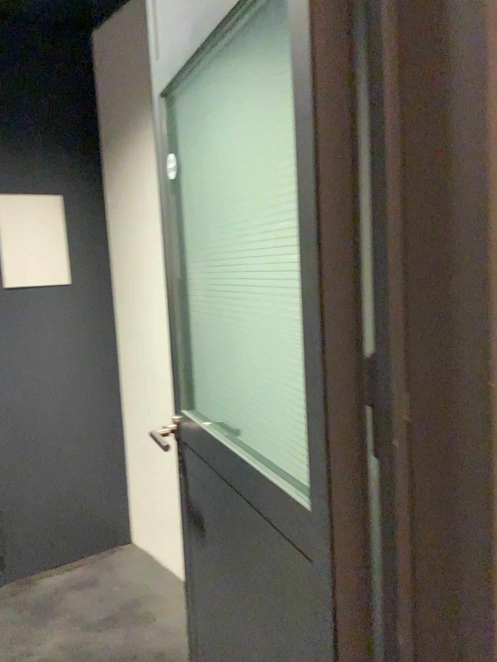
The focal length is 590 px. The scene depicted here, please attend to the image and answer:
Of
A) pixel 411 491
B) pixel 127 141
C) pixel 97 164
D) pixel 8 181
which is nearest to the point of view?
pixel 411 491

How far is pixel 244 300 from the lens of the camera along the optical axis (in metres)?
1.07

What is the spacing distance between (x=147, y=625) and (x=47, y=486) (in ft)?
2.91

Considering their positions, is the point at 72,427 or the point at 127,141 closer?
the point at 127,141

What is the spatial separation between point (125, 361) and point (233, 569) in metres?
1.85

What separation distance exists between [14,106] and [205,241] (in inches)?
76.6

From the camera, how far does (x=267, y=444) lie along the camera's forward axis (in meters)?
1.05

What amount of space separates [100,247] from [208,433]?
6.19 ft

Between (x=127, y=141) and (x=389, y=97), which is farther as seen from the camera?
(x=127, y=141)

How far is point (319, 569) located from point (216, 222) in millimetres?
659

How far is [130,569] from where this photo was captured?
9.29ft

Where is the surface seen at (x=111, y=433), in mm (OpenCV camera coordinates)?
(-708, 530, 3050)

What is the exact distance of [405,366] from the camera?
2.43 feet

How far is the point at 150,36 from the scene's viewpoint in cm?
139

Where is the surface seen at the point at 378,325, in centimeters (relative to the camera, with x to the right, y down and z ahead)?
(17, -1, 77)

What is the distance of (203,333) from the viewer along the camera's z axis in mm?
1311

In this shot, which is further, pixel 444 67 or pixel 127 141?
pixel 127 141

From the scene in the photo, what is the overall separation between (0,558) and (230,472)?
2.09m

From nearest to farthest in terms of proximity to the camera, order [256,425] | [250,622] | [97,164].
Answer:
1. [256,425]
2. [250,622]
3. [97,164]

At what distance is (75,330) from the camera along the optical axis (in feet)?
9.63

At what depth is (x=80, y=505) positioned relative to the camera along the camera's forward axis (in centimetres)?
300

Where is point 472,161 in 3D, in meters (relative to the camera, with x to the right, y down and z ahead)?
(0.24, -0.18, 0.64)

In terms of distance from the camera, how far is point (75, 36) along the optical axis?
2.81 meters
